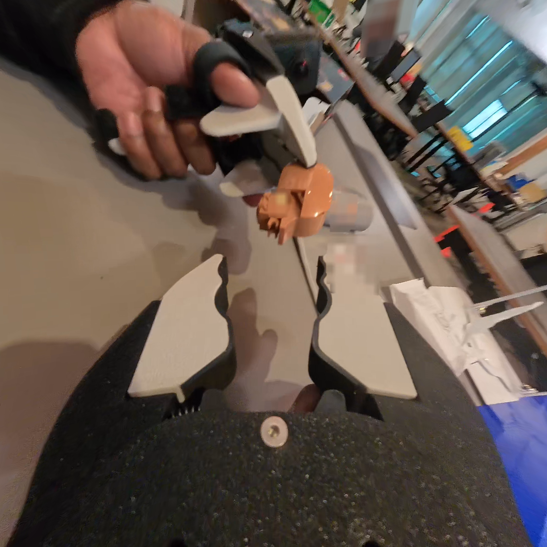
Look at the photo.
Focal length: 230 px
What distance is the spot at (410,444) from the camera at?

4.8 cm

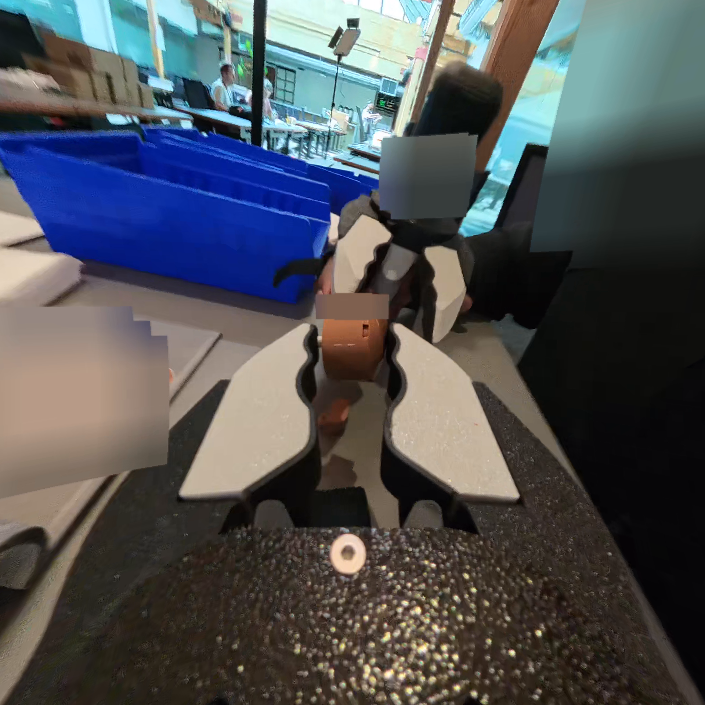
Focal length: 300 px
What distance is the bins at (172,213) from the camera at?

28.3 cm

